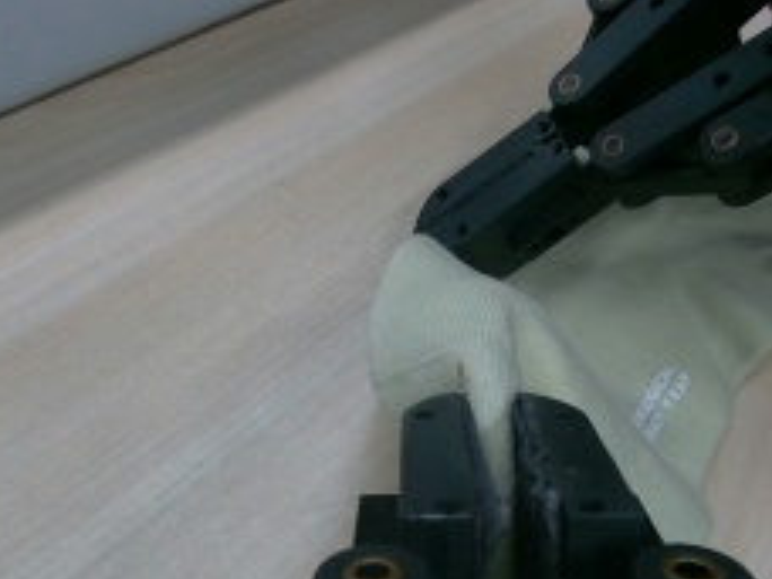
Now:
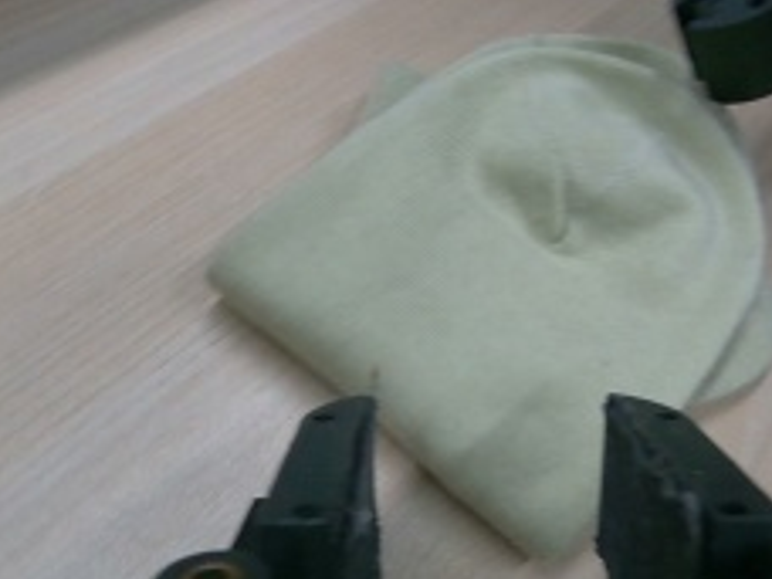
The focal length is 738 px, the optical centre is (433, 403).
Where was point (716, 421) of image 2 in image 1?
out of view
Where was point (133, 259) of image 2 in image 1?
[353, 230]
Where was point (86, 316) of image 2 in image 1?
[325, 270]
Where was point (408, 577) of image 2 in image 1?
hidden
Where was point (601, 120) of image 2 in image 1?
hidden
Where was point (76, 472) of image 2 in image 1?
[333, 376]
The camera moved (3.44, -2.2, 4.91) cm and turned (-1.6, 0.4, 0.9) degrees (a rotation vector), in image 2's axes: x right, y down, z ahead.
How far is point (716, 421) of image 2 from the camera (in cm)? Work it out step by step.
In image 1: out of view, so can't triangulate
Depth ≈ 14.9 cm
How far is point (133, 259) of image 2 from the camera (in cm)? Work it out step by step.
In image 1: (353, 230)
Lens distortion: small
Without the rotation = (353, 230) rotated by (1.6, -0.4, -0.9) degrees = (344, 209)
Disparity in x = 344 - 133 = 211 px
Pixels from centre = 344 - 433 = -89 px
Depth = (focal length × move right - pixels from centre × move ahead) / disparity = (738 × 3.44 - (-89) × 4.91) / 211 = (2538.72 - (-436.99)) / 211 = 2975.71 / 211 = 14.1 cm
